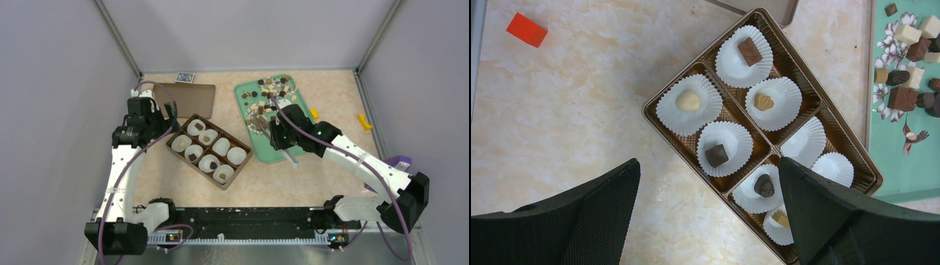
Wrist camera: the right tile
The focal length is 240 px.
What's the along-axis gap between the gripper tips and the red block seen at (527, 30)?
Still 18.3 cm.
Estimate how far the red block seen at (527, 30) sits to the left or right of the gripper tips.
21.0 cm left, more or less.
